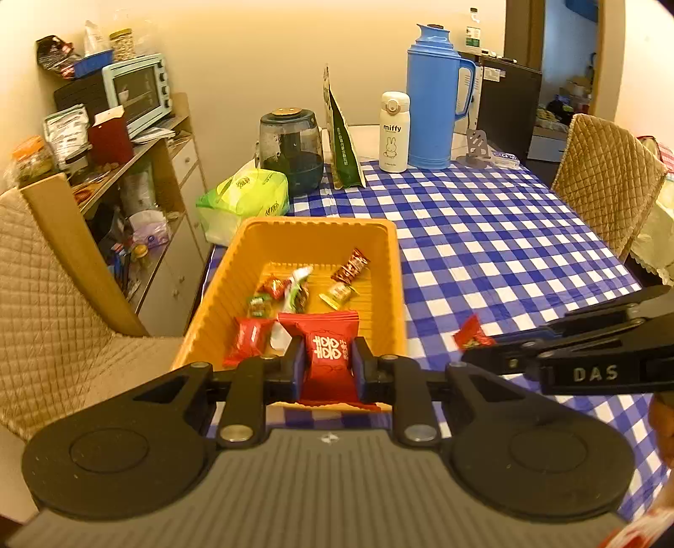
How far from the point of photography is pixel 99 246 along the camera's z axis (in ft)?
2.816

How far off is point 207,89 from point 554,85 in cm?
450.4

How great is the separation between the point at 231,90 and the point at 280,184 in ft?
3.198

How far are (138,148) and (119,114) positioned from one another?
0.553ft

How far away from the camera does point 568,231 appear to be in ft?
1.690

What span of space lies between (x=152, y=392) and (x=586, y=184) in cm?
126.3

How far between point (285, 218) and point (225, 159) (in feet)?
3.721

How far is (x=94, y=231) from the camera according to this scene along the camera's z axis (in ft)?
2.872

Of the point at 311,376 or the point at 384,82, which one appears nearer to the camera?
the point at 311,376

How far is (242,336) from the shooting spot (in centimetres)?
32.6

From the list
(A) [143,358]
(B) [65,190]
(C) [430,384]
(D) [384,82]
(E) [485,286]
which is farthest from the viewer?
(D) [384,82]

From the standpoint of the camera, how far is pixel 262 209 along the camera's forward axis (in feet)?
1.569

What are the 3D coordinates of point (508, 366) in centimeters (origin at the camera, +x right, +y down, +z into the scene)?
(9.9, 5.5, 14.7)

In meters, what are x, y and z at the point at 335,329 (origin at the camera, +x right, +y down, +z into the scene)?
(0.003, 0.032, 0.158)

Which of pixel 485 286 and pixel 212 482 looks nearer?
pixel 212 482

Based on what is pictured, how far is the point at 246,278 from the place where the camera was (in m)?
0.402

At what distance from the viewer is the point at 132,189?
3.420 ft

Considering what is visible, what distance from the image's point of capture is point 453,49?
21.42 inches

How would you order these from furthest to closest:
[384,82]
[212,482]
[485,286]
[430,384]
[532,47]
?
[532,47]
[384,82]
[485,286]
[430,384]
[212,482]

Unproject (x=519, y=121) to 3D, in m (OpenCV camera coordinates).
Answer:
(0.779, -0.596, 1.016)

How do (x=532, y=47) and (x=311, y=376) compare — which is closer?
(x=311, y=376)

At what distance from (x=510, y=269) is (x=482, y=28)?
124.8 centimetres

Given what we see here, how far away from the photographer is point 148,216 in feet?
3.270
